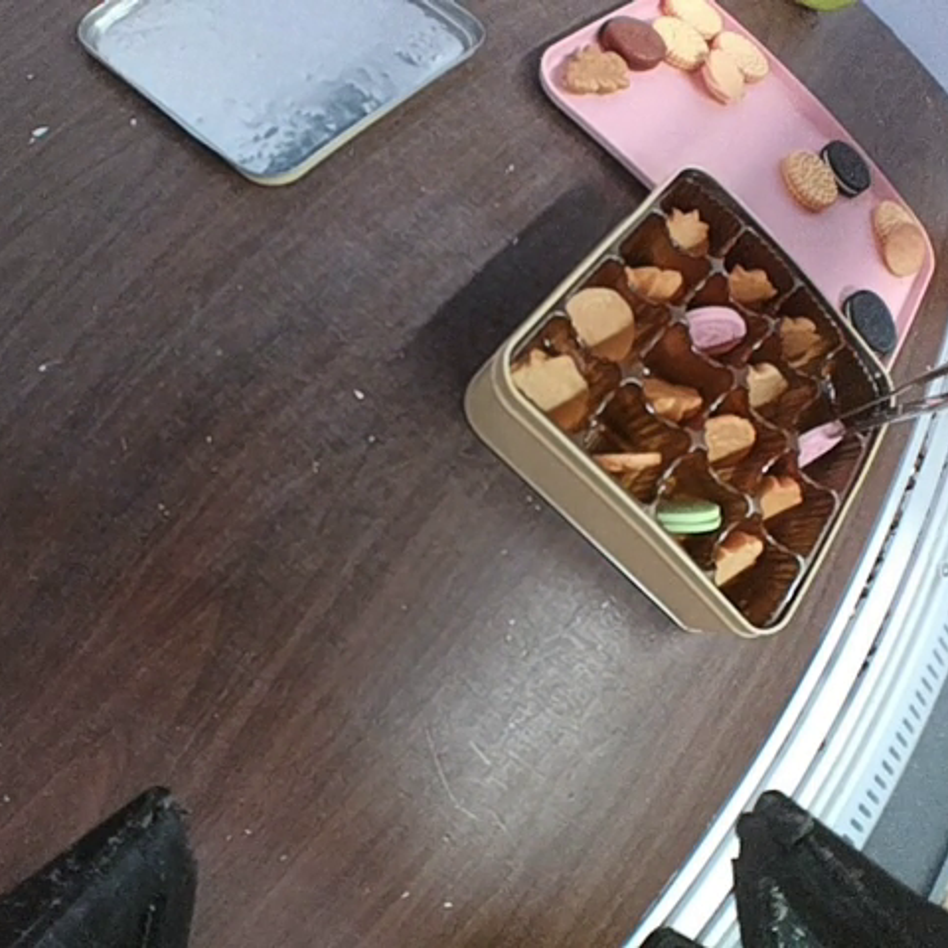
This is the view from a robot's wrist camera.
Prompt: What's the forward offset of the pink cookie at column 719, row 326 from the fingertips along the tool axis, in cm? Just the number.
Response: 24.5

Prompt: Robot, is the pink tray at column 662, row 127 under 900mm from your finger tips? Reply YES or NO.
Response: YES.

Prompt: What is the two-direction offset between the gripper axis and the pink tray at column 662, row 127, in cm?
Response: right: 12.8, up: 15.0

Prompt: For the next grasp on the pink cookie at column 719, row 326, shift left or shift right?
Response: right

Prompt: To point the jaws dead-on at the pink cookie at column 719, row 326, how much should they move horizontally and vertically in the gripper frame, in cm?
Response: right: 12.4, up: 3.7

